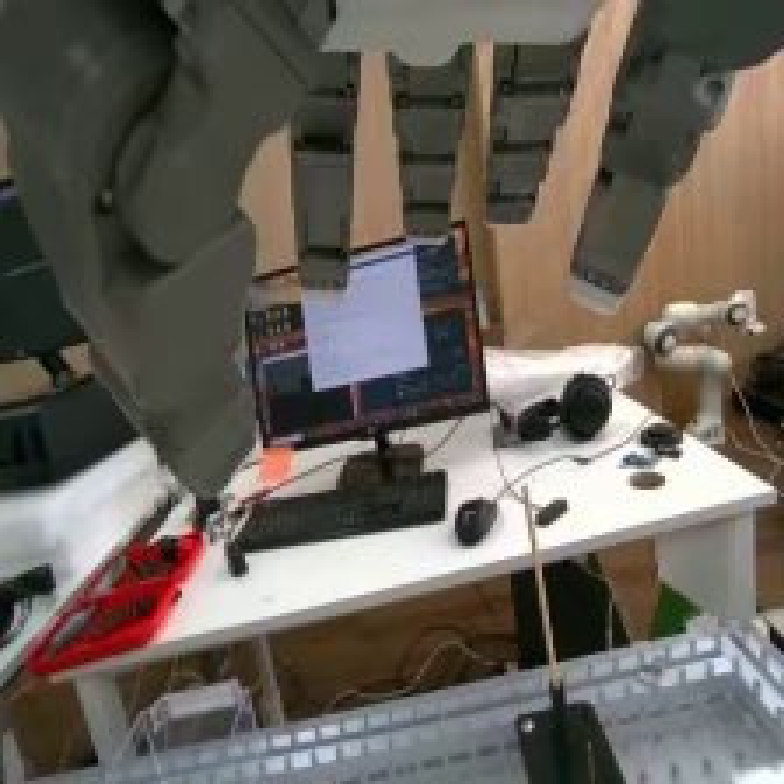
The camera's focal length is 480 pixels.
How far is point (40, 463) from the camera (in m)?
1.055
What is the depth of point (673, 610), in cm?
130.3
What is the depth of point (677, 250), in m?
2.434
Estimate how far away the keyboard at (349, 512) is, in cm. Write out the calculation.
Actual span ≈ 42.5 cm
Edge pixels: (244, 530), (444, 496)
Apparent span = √((444 − 244)² + (530 − 496)²) = 203 px
Depth = focal length × actual span ÷ apparent span = 480 × 42.5 ÷ 203 = 100.5 cm
